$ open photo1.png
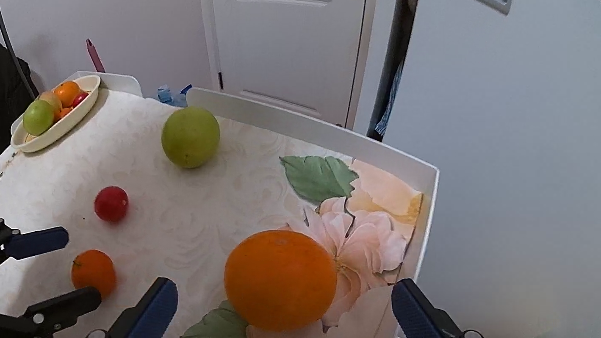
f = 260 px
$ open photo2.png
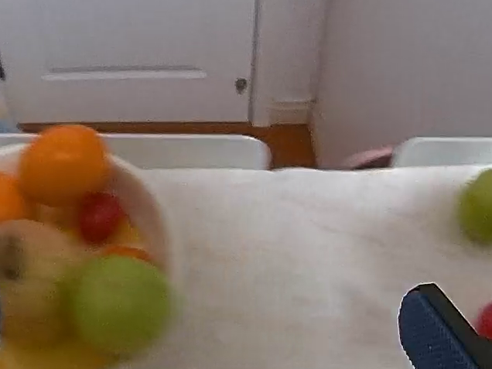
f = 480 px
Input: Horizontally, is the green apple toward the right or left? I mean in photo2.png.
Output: left
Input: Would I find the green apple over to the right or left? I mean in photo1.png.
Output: left
